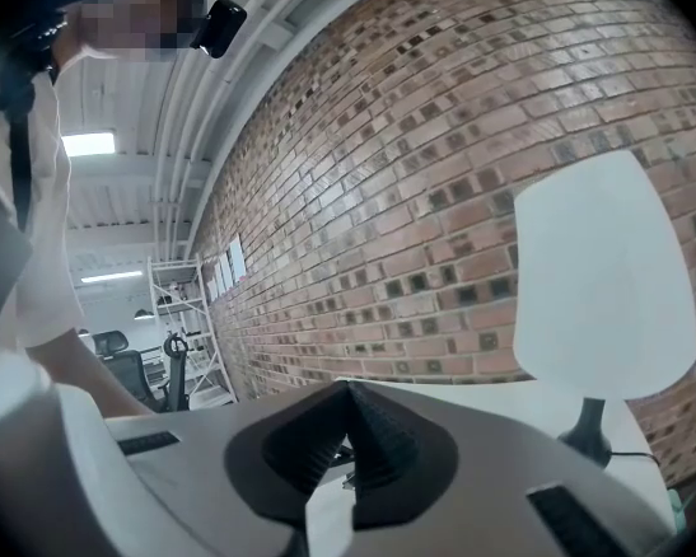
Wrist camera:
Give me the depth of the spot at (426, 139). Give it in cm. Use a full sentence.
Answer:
The spot at (426, 139) is at a depth of 40.3 cm.
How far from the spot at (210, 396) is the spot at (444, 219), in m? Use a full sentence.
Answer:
Going straight from the spot at (444, 219) to the spot at (210, 396) covers 3.223 m.
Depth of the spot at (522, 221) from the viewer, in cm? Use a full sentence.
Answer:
In camera coordinates, the spot at (522, 221) has a depth of 15.2 cm.
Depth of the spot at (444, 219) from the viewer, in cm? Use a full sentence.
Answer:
The distance from the camera to the spot at (444, 219) is 41.4 cm.
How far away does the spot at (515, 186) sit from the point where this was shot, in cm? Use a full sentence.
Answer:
The spot at (515, 186) has a depth from the camera of 30.4 cm.
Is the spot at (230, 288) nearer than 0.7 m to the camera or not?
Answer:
No
